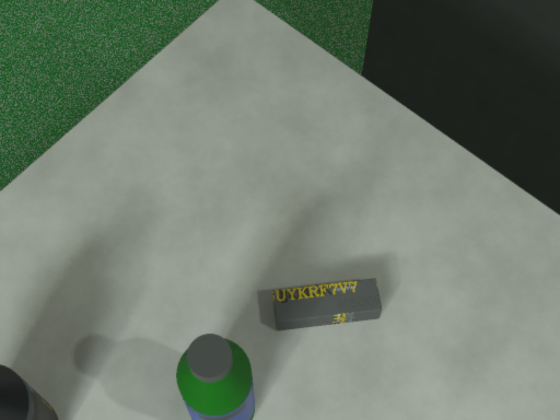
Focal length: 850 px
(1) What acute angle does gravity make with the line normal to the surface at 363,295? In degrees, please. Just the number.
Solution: 0
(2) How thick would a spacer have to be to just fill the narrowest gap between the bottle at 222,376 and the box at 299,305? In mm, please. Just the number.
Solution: 52
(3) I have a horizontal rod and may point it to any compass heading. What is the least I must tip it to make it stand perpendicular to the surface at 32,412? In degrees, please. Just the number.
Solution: 2
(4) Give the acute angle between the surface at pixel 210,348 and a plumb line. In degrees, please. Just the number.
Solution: 90
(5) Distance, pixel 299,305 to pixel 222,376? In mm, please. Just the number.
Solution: 160
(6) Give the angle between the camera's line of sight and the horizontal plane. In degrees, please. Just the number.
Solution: 64
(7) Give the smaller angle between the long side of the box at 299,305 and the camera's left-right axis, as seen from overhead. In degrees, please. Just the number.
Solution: 7
